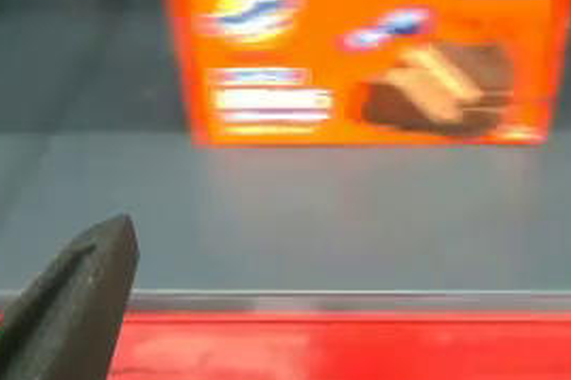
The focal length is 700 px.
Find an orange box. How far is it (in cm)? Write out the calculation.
Position in the image: (366, 30)
Edge pixels: (175, 33), (565, 33)
Apparent size = 565 − 175 = 390 px
True size ≈ 18.1 cm
Distance from the camera = focal length × true size / apparent size = 700 × 18.1 / 390 = 32.5 cm
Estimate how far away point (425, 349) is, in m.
0.283
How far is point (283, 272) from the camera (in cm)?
29.4
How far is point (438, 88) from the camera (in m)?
0.344
